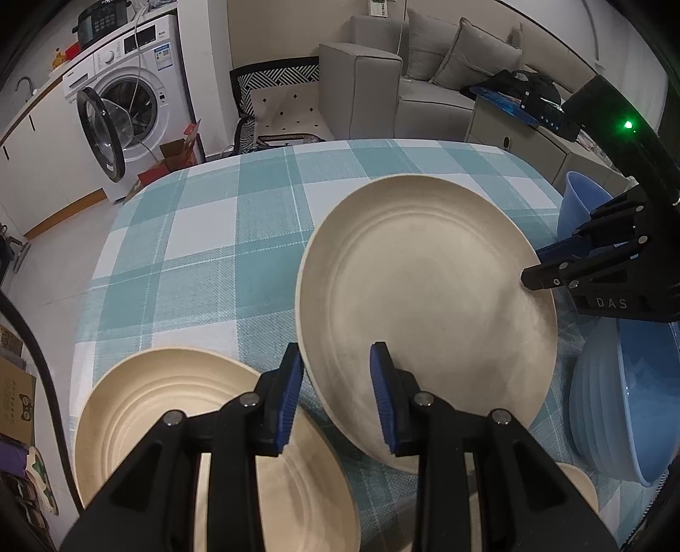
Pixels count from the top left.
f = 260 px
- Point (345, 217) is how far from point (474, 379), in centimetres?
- 12.9 cm.
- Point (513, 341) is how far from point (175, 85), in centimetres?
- 127.6 cm.
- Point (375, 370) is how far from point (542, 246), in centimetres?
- 27.3 cm.
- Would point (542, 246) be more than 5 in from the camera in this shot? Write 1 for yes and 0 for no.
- 1
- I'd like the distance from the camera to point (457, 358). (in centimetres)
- 14.4 cm.
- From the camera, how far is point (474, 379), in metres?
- 0.139 m.
